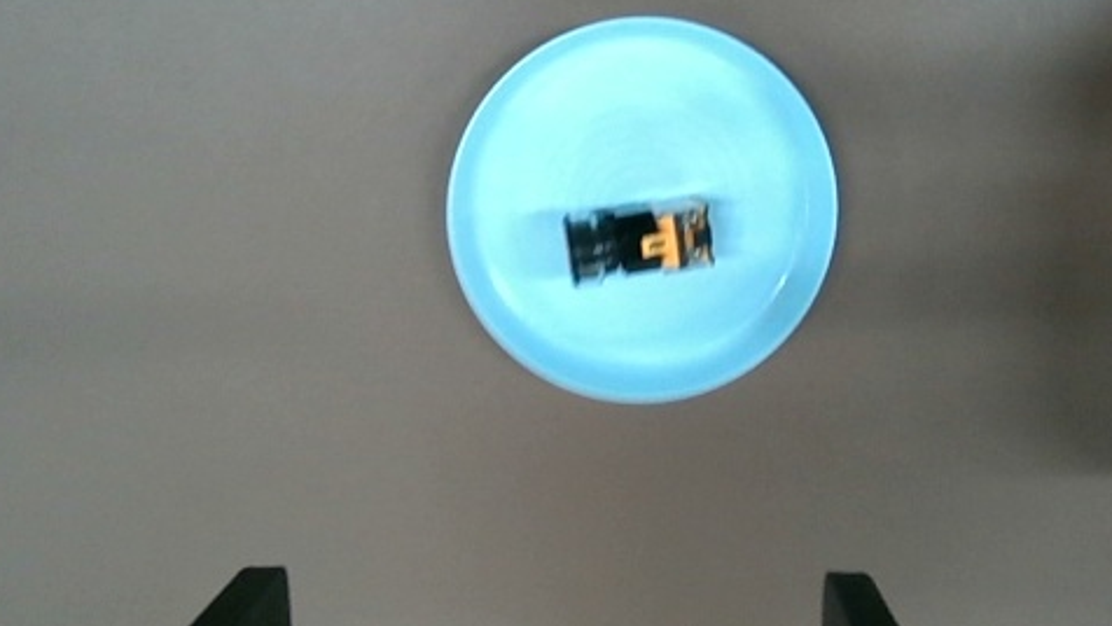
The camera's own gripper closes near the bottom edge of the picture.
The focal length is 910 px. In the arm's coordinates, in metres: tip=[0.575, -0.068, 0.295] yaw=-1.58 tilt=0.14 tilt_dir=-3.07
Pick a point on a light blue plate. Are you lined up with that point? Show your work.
Light blue plate: at (629, 110)
Going straight down, the gripper lands at: (583, 283)
Error right in the picture: about 0.023 m
Error up in the picture: about 0.077 m
Picture right, in the arm's axes = (cos(yaw), sin(yaw)) = (cos(-1.58), sin(-1.58)) = (-0.009, -1.000)
Picture up, in the arm's axes = (-sin(yaw), cos(yaw)) = (1.000, -0.009)
Move = error right * picture right + error up * picture up = 0.023 * (-0.009, -1.000) + 0.077 * (1.000, -0.009) = (0.077, -0.024) m
Goal = tip + move = (0.575, -0.068) + (0.077, -0.024) = (0.652, -0.092) m
Length of the move = sqrt(0.077^2 + (-0.024)^2) = 0.081 m
Lined up (within 0.02 m)? 0.081 >= 0.02, so no
